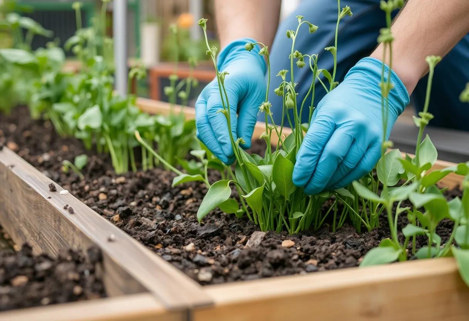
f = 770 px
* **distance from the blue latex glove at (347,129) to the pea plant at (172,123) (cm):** 45.6
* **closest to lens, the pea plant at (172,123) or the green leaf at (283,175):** green leaf
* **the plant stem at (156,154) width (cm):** 0.5
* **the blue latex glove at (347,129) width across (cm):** 9.1
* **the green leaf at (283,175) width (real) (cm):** 2.3
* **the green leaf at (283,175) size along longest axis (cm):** 5.1
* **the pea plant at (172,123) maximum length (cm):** 23.8
